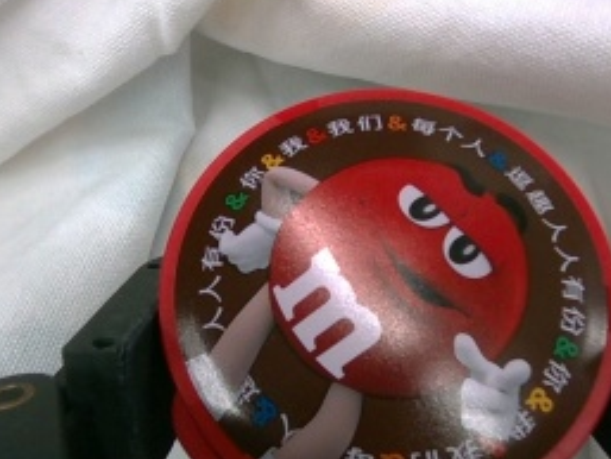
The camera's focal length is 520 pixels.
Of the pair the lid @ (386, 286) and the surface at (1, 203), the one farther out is the surface at (1, 203).
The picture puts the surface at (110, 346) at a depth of 7 centimeters.
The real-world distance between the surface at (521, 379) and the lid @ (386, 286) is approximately 2 centimeters.
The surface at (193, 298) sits 6 centimeters from the camera.
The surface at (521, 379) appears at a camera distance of 6 centimeters.
